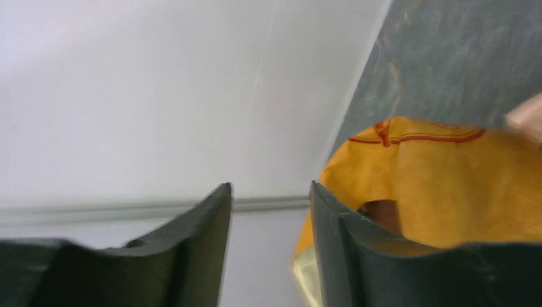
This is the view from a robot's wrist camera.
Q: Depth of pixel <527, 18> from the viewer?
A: The depth is 14.5 in.
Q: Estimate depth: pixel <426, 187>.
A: Pixel <426, 187> sits about 10.3 in away.
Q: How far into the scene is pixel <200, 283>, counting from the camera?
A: Depth: 3.5 in.
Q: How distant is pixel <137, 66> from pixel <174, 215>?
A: It's about 12.1 in.
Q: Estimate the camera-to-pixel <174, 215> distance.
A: 23.1 in from the camera.
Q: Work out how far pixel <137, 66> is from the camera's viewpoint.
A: I'd say 17.5 in.
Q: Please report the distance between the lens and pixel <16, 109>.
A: Approximately 16.1 in.
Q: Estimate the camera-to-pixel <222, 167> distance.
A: Roughly 24.2 in.
